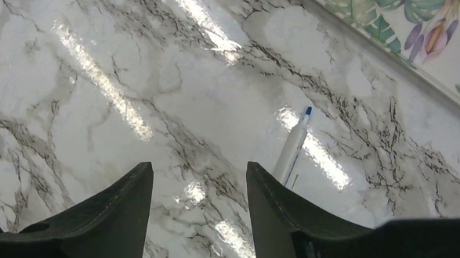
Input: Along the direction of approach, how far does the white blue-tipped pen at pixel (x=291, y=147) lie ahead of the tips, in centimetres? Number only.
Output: 7.7
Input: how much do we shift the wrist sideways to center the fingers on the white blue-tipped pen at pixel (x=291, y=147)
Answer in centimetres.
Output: 7.6 right
